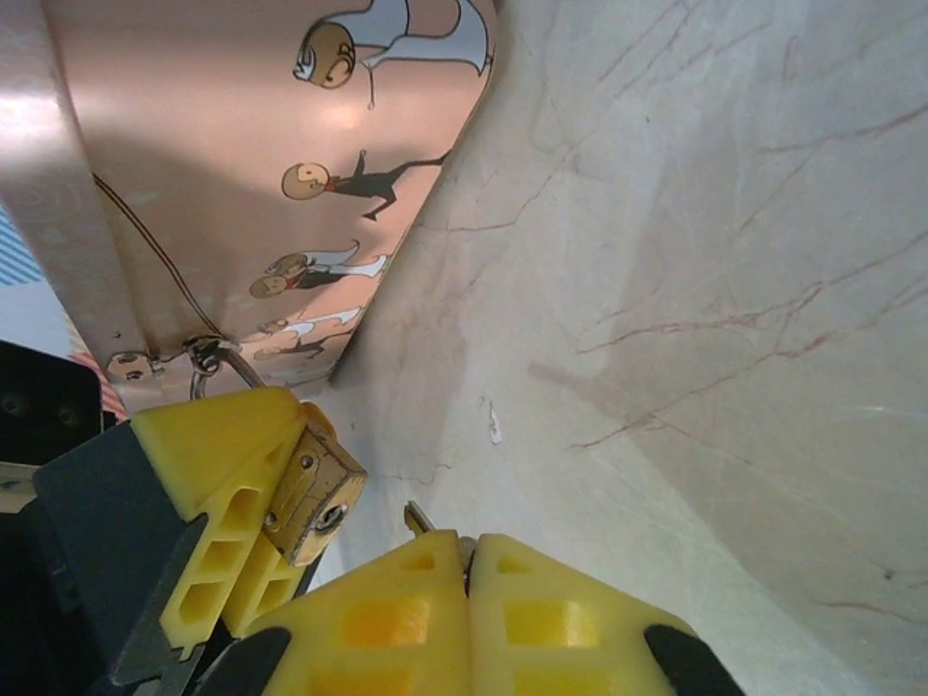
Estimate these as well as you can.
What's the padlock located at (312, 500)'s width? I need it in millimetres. About 20 mm.
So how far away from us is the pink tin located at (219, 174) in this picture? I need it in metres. About 0.108 m.
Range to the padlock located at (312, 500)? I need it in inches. About 5.6 in.
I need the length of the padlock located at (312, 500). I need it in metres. About 0.034 m.
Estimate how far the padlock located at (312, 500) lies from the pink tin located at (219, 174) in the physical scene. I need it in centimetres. About 7.9 cm.
